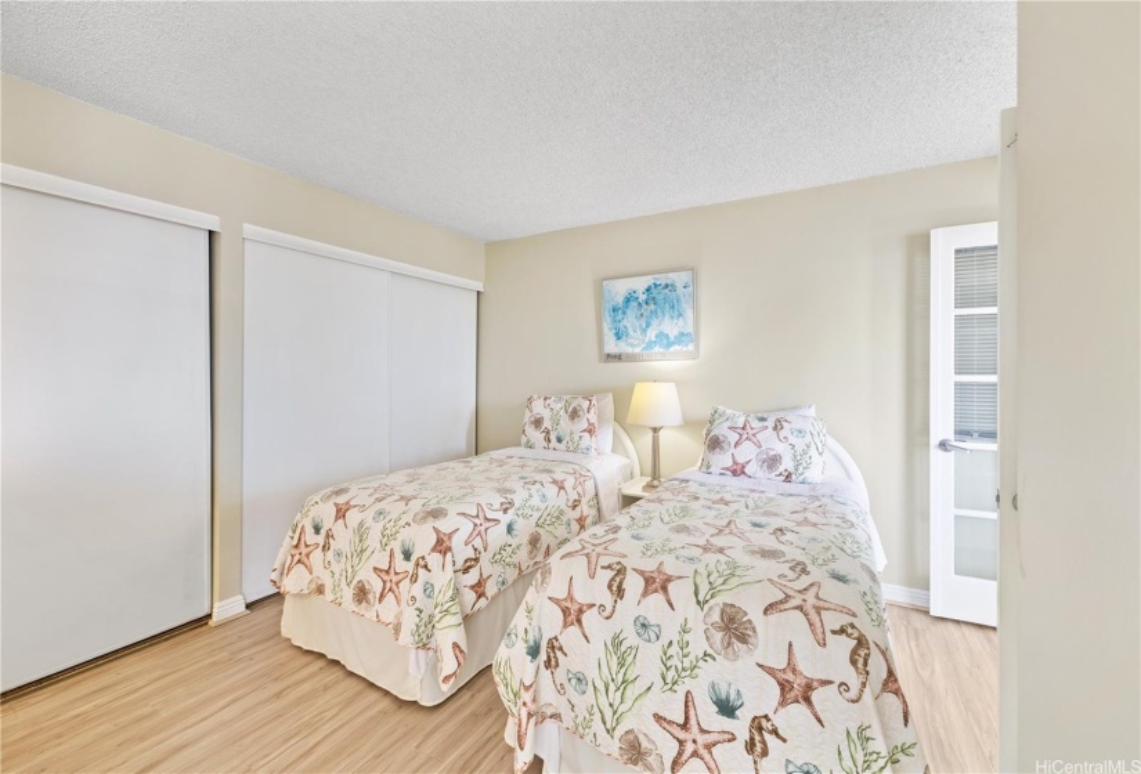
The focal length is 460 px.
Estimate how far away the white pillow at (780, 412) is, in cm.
277.1
